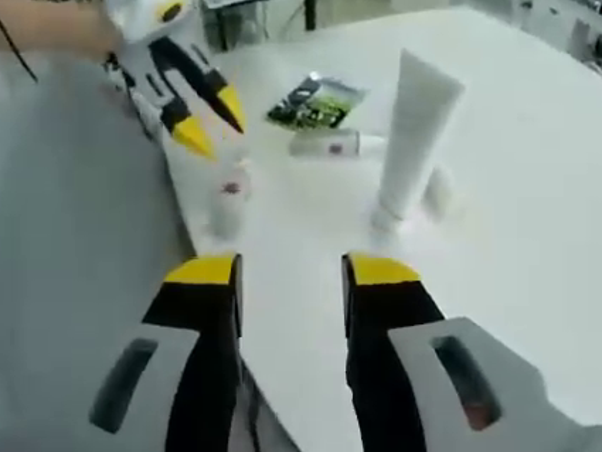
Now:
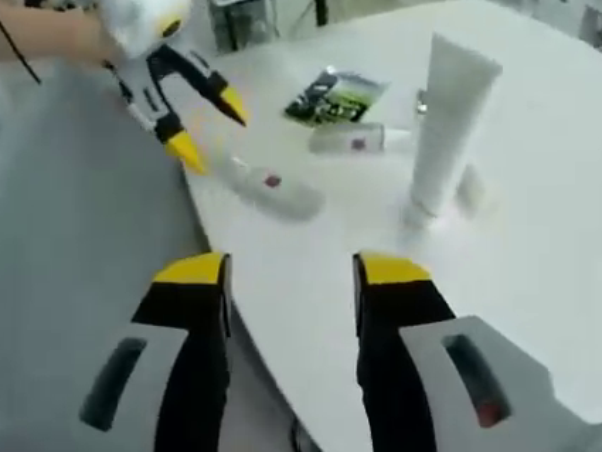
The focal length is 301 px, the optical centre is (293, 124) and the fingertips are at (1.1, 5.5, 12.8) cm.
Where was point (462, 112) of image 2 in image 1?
[428, 124]
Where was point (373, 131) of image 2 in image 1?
[349, 137]
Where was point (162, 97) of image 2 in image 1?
[166, 82]
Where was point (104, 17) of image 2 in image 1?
[103, 2]
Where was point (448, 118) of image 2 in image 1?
[415, 129]
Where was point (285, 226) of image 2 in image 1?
[263, 226]
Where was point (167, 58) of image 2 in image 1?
[166, 52]
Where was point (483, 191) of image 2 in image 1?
[451, 197]
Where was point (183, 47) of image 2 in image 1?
[183, 39]
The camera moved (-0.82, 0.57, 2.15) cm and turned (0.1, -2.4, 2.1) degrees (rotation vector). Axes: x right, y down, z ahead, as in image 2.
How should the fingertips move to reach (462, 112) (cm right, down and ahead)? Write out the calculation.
In image 1: (428, 124)
Lens distortion: too large to triangulate
Depth by eye: about 18.5 cm
Right of the camera: about 11.7 cm
Down from the camera: about -0.8 cm
From the fingertips = (right, down, depth) - fingertips = (11.7, -0.8, 18.5) - (1.1, 5.5, 12.8) = (10.6, -6.3, 5.7) cm
If I closed now, would that point be between the fingertips? no
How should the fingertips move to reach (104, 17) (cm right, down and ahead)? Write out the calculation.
In image 1: (103, 2)
Lens distortion: too large to triangulate
Depth by eye: about 21.0 cm
Right of the camera: about -16.3 cm
Down from the camera: about -9.2 cm
From the fingertips = (right, down, depth) - fingertips = (-16.3, -9.2, 21.0) - (1.1, 5.5, 12.8) = (-17.4, -14.7, 8.2) cm
If I closed now, would that point be between the fingertips? no
